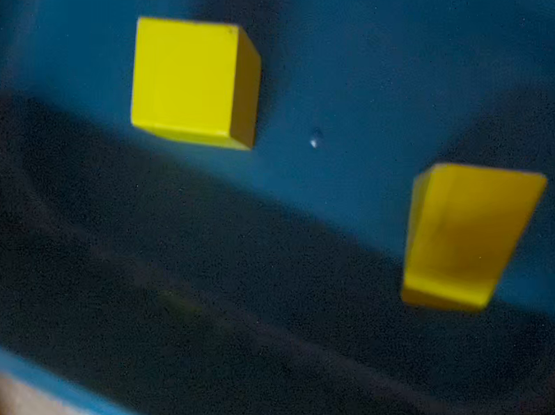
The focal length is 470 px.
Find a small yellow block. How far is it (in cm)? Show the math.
Position in the image: (472, 207)
Endpoints: (466, 310), (482, 167)
Size in pixels = √((482 - 466)² + (310 - 167)²) = 144 px
Actual size ≈ 4.3 cm
Distance from the camera = focal length · actual size / size in pixels = 470 · 4.3 / 144 = 14.0 cm
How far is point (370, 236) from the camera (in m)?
0.17
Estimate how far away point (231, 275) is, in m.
0.17
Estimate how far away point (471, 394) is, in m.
0.17
